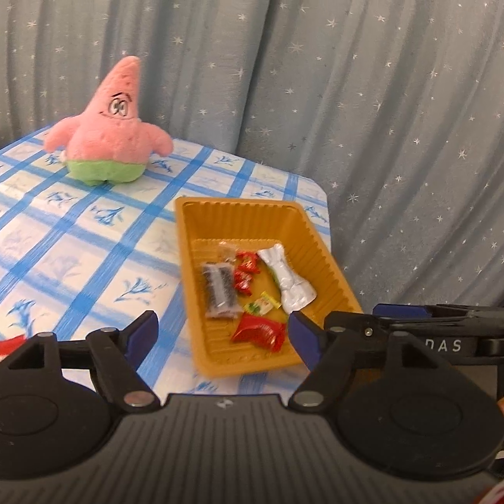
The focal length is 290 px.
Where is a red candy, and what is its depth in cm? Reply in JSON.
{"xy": [267, 333], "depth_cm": 32.9}
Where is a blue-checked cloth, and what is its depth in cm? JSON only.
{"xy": [26, 249], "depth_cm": 37.5}
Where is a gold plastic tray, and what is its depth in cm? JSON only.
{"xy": [252, 225], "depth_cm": 47.8}
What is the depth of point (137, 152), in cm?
49.3
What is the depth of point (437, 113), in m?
0.566
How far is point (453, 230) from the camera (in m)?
0.703
